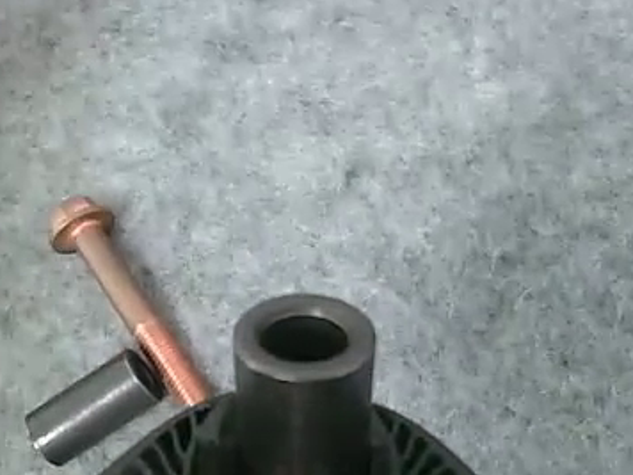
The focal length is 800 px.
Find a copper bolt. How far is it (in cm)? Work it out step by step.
Position in the image: (80, 223)
Opposite edges: (60, 203), (208, 386)
Apparent span = √((208 − 60)² + (386 − 203)²) = 235 px
Physical span ≈ 7.1 cm
Distance = focal length × physical span / apparent span = 800 × 7.1 / 235 = 24.2 cm
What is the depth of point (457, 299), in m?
0.227
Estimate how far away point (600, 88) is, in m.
0.238
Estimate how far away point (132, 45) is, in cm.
27.2
